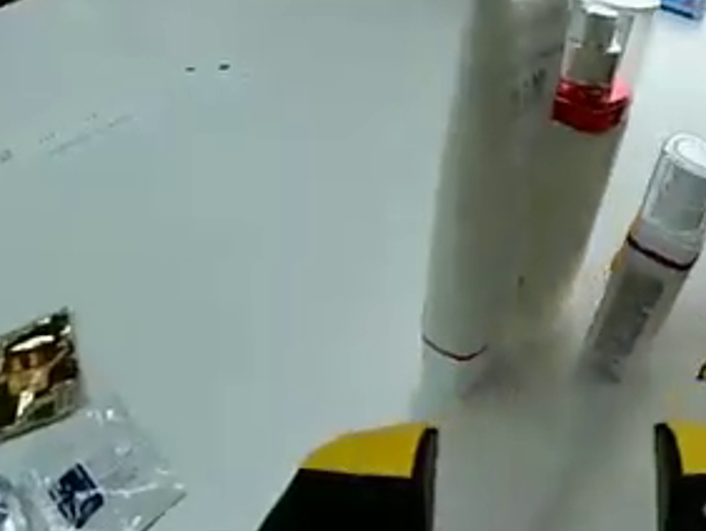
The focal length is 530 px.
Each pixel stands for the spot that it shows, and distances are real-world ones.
* **measured distance point (519, 201) to point (446, 366):** 3.2 inches
* **point (406, 221)/point (446, 366) closer to camera:** point (446, 366)
* **distance between point (136, 234) and point (459, 512):** 9.2 inches
